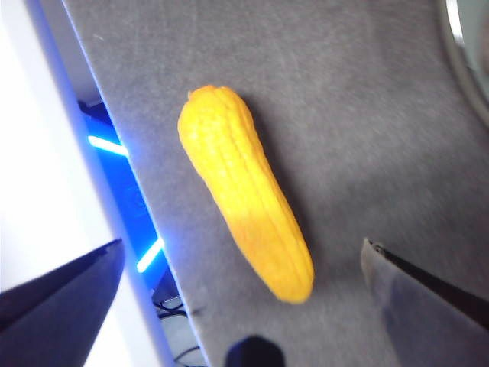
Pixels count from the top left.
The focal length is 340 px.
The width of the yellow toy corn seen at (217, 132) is 3.7 cm.
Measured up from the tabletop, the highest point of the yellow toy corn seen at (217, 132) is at 3.5 cm.
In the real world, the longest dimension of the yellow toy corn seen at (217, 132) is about 13.4 cm.
